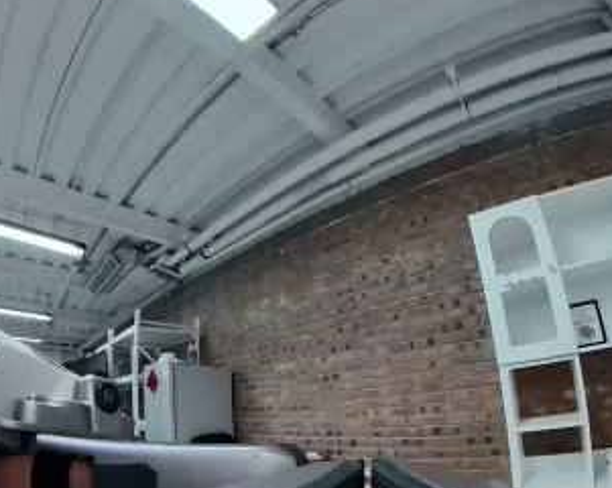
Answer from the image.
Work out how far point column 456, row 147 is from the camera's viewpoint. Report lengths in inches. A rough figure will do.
70 in
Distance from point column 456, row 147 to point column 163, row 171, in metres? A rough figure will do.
2.21 m
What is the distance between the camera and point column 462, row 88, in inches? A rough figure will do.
53 in
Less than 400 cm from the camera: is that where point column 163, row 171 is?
yes
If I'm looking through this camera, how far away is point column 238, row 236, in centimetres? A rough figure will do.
266 cm
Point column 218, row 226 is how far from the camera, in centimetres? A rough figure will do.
252 cm
